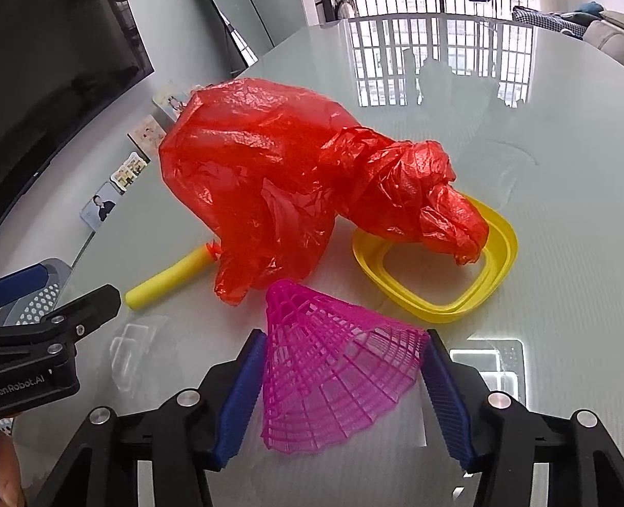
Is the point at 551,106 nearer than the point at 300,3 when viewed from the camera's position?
Yes

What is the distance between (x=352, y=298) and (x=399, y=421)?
2.46 inches

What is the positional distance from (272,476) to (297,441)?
19mm

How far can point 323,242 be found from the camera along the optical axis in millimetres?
149

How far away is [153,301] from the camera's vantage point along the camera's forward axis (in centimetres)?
18.0

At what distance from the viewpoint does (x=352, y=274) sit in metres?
0.159

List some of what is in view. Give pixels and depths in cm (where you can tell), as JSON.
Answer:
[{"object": "crumpled red plastic bag", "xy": [290, 172], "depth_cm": 12.4}, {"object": "yellow square ring", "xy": [444, 295]}, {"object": "pink mesh shuttlecock skirt", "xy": [337, 377]}]

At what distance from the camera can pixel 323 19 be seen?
225.1 cm

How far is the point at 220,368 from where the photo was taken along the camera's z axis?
0.091m

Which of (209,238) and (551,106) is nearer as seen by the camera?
(209,238)

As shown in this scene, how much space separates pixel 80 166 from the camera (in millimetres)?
885

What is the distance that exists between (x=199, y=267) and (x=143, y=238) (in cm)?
8.7

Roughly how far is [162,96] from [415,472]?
1.542 metres

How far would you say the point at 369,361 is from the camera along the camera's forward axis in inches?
4.67

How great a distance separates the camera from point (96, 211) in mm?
897

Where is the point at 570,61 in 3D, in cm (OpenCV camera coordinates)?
(45.3, -36.2, 34.2)

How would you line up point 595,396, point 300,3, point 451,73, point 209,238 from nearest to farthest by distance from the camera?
point 595,396
point 209,238
point 451,73
point 300,3

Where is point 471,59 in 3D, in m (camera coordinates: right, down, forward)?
(0.221, -0.284, 0.347)
